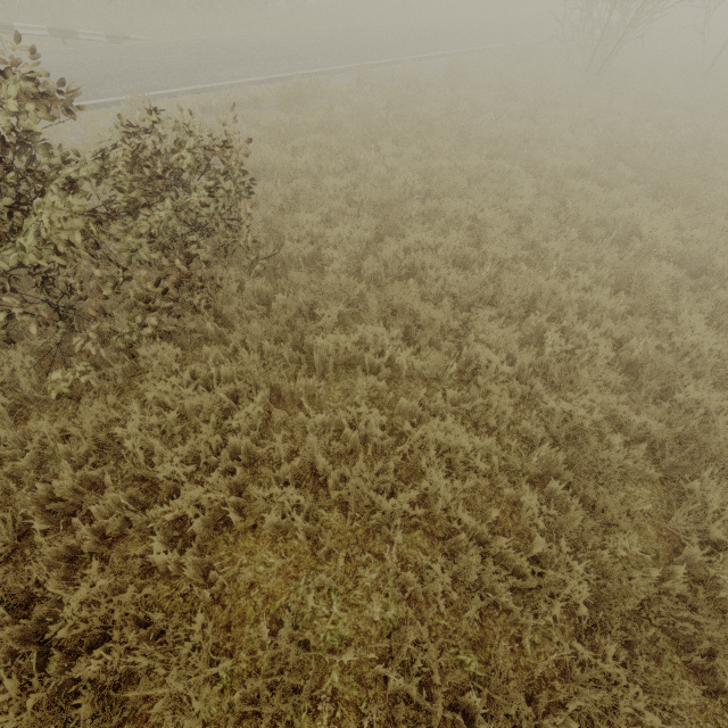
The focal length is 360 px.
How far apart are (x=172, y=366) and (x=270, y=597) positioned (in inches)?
107

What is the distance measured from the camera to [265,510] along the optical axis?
360 cm

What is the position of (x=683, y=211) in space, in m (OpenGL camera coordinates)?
(6.25, 3.00, -7.13)

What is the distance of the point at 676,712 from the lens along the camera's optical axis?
101 inches

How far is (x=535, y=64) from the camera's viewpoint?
15.0 m

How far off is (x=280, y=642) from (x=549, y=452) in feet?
9.81

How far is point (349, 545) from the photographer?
342 cm

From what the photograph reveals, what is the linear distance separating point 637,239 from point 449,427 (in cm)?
576

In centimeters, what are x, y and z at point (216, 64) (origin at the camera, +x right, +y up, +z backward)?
(-533, 1085, -1318)

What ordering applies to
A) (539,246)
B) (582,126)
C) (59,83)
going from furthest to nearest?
(582,126)
(539,246)
(59,83)

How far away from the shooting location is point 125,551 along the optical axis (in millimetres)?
3307

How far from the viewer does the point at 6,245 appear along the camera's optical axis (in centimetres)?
358

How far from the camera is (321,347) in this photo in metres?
4.52

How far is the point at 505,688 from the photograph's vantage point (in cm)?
254

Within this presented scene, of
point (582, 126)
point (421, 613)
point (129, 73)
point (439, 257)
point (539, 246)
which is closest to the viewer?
point (421, 613)

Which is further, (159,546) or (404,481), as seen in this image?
(404,481)

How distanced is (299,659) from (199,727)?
71cm

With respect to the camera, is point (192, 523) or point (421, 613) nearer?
point (421, 613)

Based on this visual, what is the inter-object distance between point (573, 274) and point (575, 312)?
3.86 ft

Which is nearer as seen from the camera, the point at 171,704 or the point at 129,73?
the point at 171,704

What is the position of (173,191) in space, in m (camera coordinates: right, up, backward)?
(-2.46, 2.23, -4.70)

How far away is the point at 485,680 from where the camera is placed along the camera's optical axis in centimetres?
284

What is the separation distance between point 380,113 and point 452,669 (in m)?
12.3
